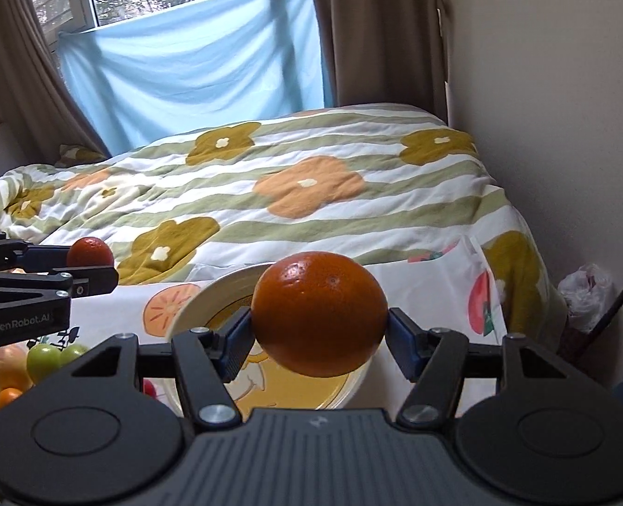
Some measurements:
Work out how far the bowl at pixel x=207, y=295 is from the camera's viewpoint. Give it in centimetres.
37cm

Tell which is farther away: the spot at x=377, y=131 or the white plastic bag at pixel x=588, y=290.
The spot at x=377, y=131

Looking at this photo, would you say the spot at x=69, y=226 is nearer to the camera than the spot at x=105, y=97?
Yes

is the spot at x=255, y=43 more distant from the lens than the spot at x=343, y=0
Yes

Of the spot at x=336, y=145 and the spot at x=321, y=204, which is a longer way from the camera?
The spot at x=336, y=145

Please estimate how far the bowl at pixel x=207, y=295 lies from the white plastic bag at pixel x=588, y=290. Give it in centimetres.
76cm

